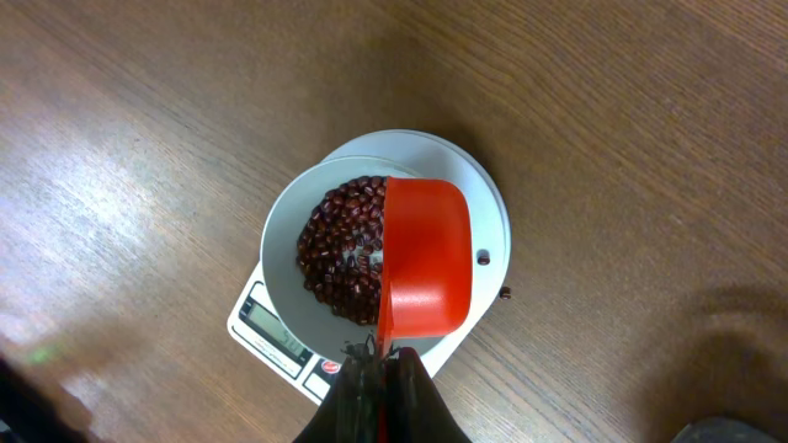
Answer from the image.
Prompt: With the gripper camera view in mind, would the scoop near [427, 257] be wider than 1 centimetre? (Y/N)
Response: Y.

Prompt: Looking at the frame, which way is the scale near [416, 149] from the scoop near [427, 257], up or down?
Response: up

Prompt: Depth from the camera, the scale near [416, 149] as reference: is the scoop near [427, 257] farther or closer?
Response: closer

